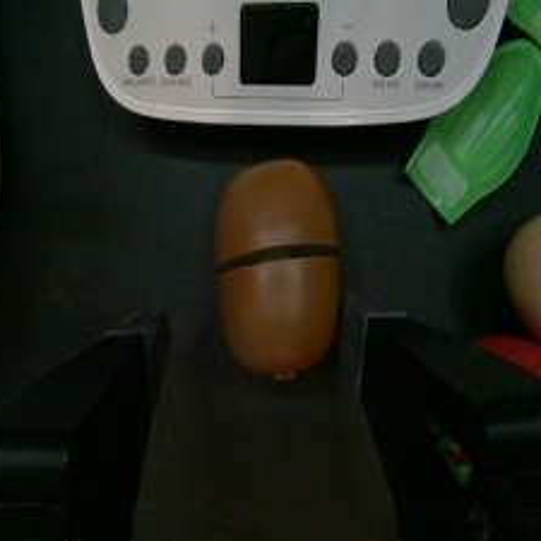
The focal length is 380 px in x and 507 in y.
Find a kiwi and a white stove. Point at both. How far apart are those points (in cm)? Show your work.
Kiwi: pixel (280, 263), depth ≈ 13.4 cm
White stove: pixel (289, 34), depth ≈ 13.7 cm
Gap across the image ≈ 6.2 cm
Depth gap = 13.7 - 13.4 = 0.3 cm
Distance = √(gap across the image² + depth gap²) = √(6.2² + 0.3²) = 6.2 cm
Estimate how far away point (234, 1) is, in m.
0.134
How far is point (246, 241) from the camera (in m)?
0.138
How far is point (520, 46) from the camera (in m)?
0.145
